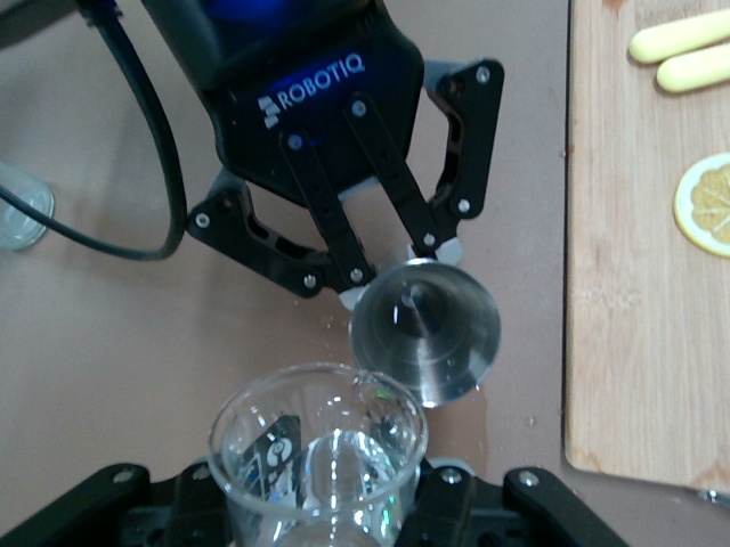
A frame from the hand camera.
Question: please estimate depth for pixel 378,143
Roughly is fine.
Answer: In camera coordinates, pixel 378,143 has a depth of 14 cm.

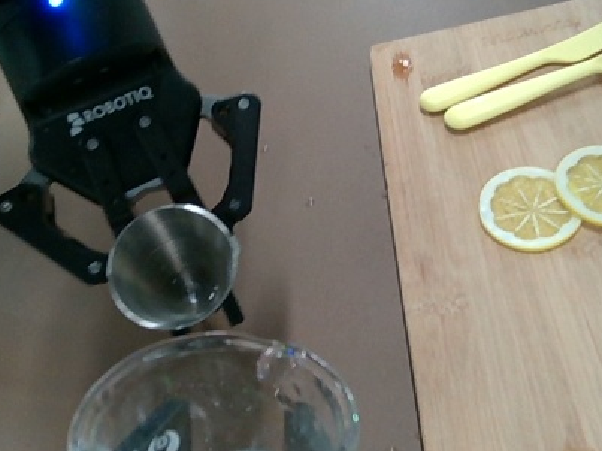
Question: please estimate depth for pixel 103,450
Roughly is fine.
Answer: In camera coordinates, pixel 103,450 has a depth of 11 cm.

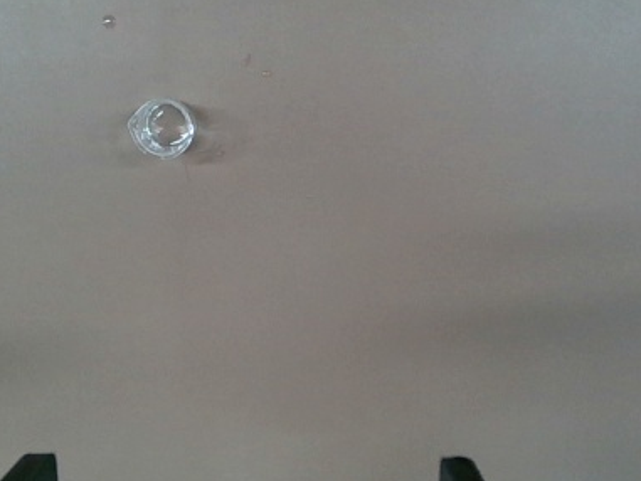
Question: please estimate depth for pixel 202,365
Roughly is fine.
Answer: In camera coordinates, pixel 202,365 has a depth of 63 cm.

